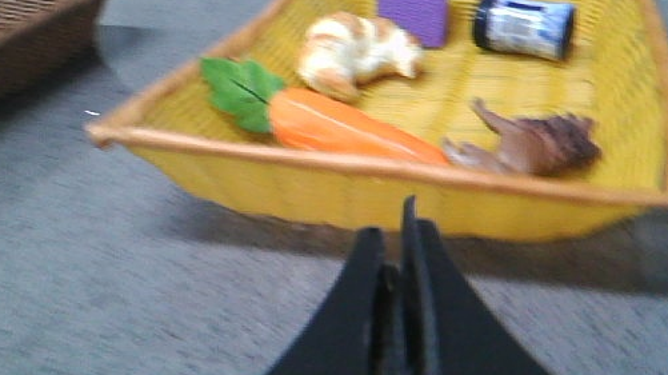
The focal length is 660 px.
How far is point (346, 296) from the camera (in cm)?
8.8
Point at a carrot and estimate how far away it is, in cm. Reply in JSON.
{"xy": [307, 120], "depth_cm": 40.1}
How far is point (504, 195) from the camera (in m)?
0.299
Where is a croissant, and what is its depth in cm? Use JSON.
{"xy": [350, 50], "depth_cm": 50.4}
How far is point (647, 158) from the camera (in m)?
0.337
